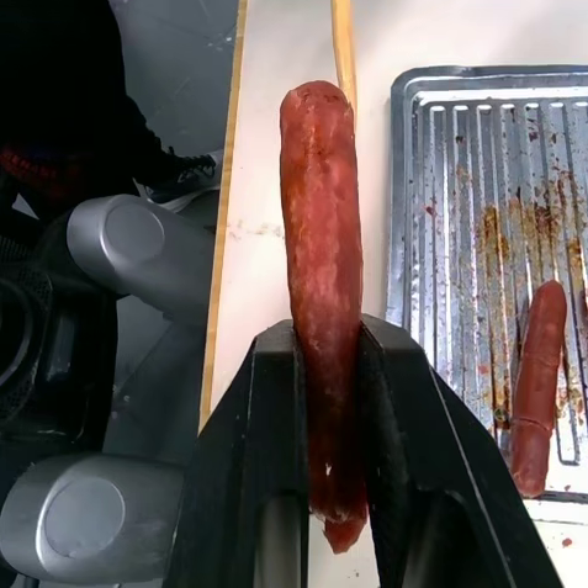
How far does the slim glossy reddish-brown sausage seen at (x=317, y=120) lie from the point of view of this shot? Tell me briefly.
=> The slim glossy reddish-brown sausage seen at (x=317, y=120) appears at a camera distance of 3.7 in.
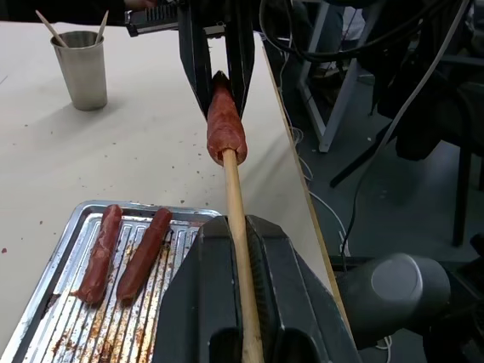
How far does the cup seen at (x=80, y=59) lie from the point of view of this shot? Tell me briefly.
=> The cup seen at (x=80, y=59) appears at a camera distance of 15.9 in.
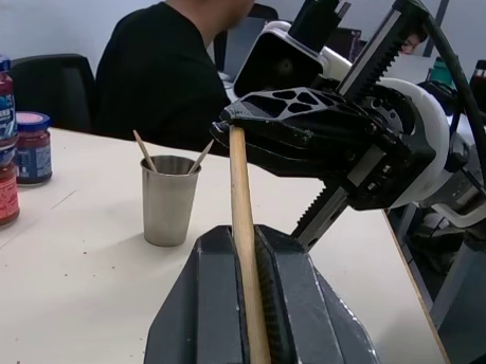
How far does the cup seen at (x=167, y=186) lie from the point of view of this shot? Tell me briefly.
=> The cup seen at (x=167, y=186) appears at a camera distance of 16.4 in.
